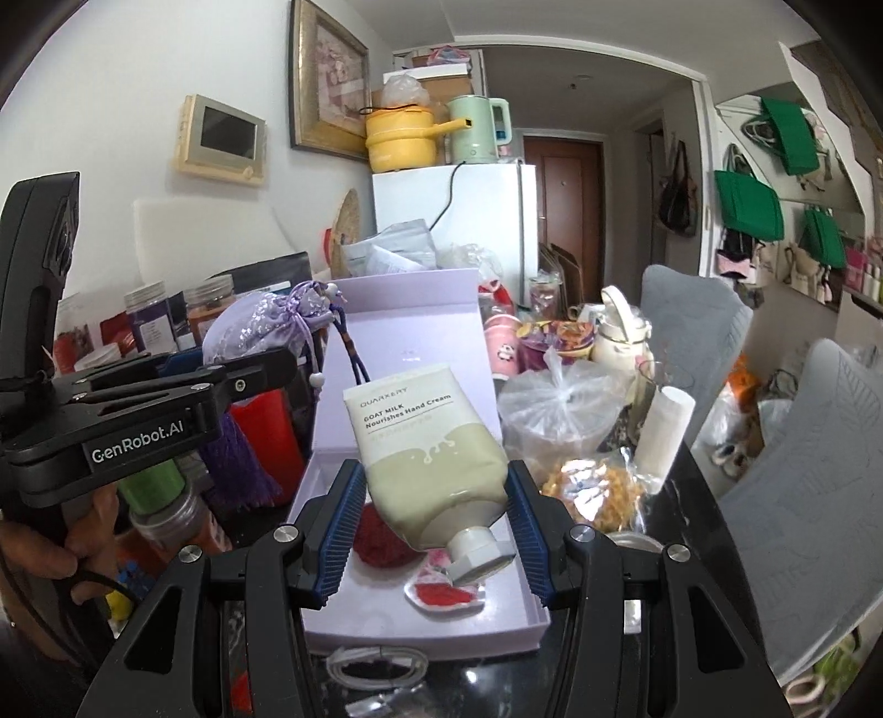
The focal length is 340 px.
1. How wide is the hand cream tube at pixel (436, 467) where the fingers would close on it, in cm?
Close to 4.8 centimeters.
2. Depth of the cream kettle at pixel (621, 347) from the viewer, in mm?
It's roughly 460 millimeters from the lens.
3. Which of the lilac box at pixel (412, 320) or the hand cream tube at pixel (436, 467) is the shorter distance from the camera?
The hand cream tube.
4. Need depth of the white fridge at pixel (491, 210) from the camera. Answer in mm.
It's roughly 931 millimeters from the lens.
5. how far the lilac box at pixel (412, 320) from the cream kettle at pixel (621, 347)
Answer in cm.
Straight line: 31.8 centimeters.
